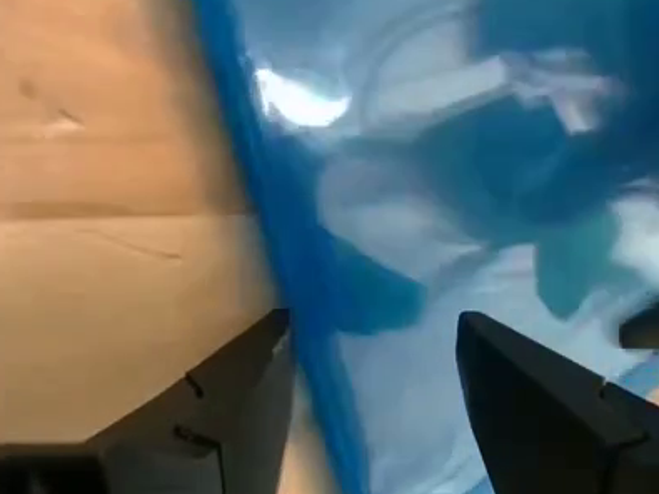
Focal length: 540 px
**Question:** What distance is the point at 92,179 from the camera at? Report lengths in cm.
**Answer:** 8.8 cm from the camera.

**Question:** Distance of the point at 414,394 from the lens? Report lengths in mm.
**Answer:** It's roughly 151 mm from the lens.

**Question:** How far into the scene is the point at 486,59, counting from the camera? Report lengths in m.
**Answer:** Its depth is about 0.136 m.

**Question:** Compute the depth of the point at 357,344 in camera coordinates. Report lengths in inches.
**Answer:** 5.2 in, roughly.

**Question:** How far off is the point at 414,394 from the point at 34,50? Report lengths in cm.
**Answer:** Estimated: 12.1 cm.

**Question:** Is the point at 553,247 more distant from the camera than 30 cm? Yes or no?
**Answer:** No.

